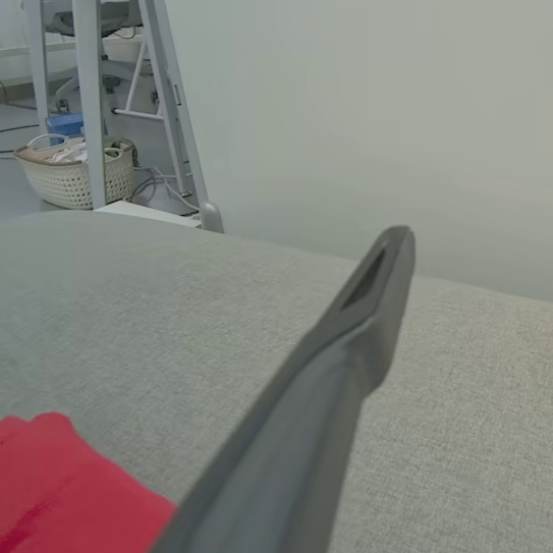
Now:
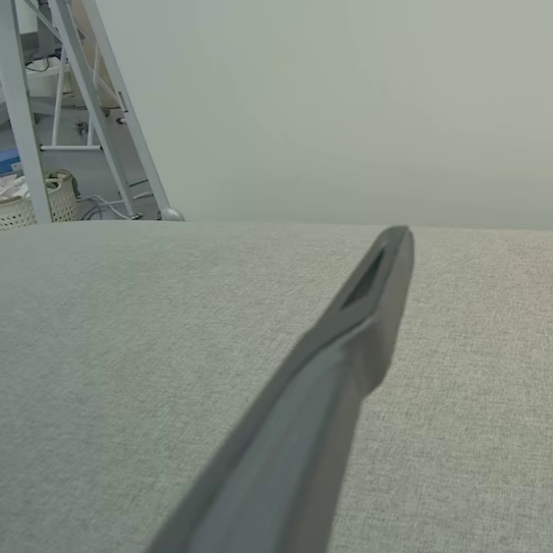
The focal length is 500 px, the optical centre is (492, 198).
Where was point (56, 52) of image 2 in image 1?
[141, 22]
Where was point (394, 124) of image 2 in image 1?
[430, 159]
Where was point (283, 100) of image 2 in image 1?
[325, 117]
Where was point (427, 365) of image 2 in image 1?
[394, 477]
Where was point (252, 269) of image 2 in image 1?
[249, 310]
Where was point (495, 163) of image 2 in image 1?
[527, 215]
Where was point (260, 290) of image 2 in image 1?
[249, 340]
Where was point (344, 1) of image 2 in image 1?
[396, 30]
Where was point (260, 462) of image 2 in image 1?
on the gripper
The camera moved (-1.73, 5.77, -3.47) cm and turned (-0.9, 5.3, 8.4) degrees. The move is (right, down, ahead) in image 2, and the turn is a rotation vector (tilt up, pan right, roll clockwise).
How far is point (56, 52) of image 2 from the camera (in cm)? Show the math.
In image 1: (141, 22)
Lens distortion: too large to triangulate
Depth ~ 241.0 cm
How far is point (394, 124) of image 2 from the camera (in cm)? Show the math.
In image 1: (430, 159)
Lens distortion: small
Without the rotation = (430, 159) rotated by (0.9, -5.3, -8.4) degrees = (377, 163)
Shift in y = 163 - 124 = 39 px
Pixels from centre = 163 - 198 = -35 px
Depth = (focal length * move down - pixels from centre * move ahead) / shift = (500 * 5.77 - (-35) * (-3.47)) / 39 = (2885 - 121.45) / 39 = 2763.55 / 39 = 70.9 cm
